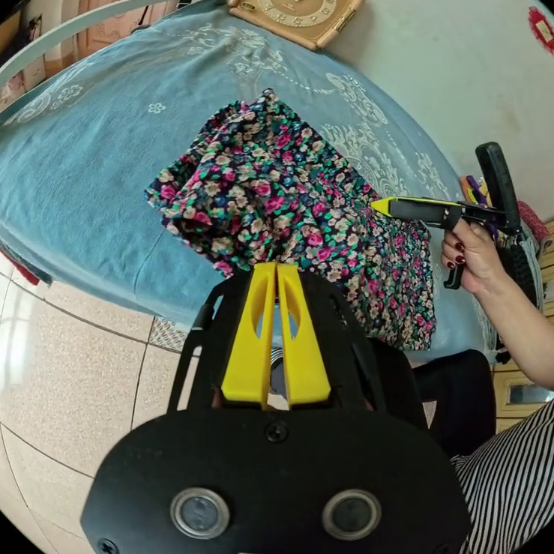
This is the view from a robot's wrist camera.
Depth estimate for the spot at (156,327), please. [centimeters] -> 67.0 centimeters.
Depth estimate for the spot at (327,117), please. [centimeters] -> 36.7 centimeters.
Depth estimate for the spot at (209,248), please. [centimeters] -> 17.3 centimeters.
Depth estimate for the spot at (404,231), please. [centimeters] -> 32.6 centimeters.
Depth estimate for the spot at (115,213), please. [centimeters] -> 16.2 centimeters.
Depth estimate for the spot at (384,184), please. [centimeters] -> 39.4 centimeters.
